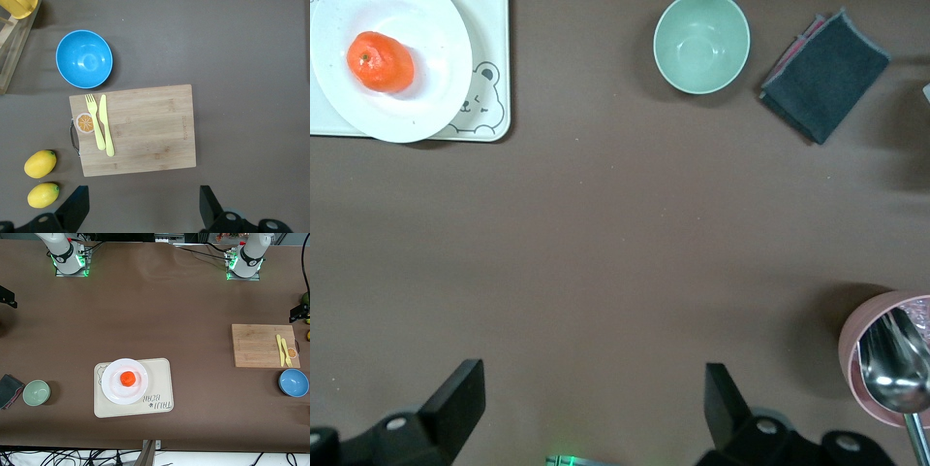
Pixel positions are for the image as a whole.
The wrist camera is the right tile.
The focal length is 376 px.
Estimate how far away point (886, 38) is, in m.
0.504
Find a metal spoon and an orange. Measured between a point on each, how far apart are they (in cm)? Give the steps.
Metal spoon: at (893, 358), depth ≈ 52.9 cm
Orange: at (380, 63), depth ≈ 48.6 cm
Gap across the image ≈ 80.8 cm
Depth gap = 52.9 − 48.6 = 4.3 cm
Total distance = √(gap across the image² + depth gap²) = √(80.8² + 4.3²) = 80.9 cm
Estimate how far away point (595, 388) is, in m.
0.637
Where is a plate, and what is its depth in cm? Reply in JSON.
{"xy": [431, 82], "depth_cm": 54.6}
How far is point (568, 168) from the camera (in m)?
0.563
